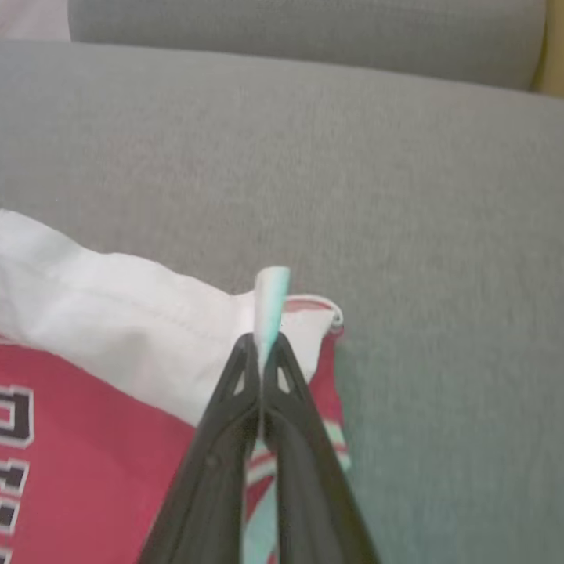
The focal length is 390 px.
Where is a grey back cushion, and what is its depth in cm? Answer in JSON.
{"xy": [463, 40], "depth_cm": 39.1}
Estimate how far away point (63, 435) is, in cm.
17.0
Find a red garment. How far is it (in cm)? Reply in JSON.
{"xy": [27, 459], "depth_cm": 16.7}
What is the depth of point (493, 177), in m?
0.229
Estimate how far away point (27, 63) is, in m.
0.301
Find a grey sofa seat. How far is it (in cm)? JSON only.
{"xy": [518, 225], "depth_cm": 21.3}
